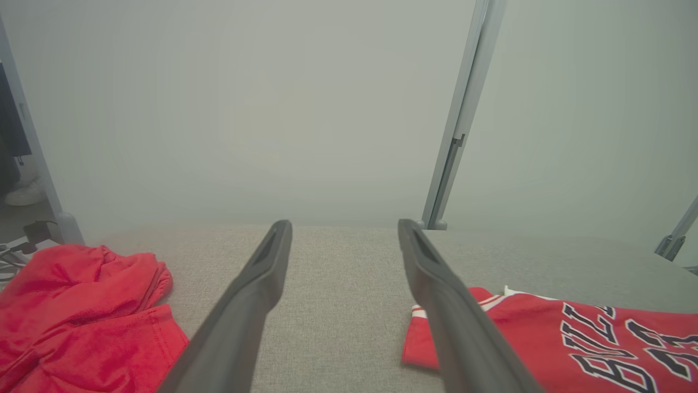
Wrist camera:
[request] depth from camera for point x=273, y=20
Report lengths in inches. Roughly is fine.
[reply] 21
[request] depth from camera for point x=176, y=184
Report lengths in inches. Roughly is fine.
[reply] 26
[request] depth from camera for point x=392, y=220
Report lengths in inches. Roughly is fine.
[reply] 31
[request] depth from camera for point x=88, y=139
Report lengths in inches. Roughly is fine.
[reply] 23
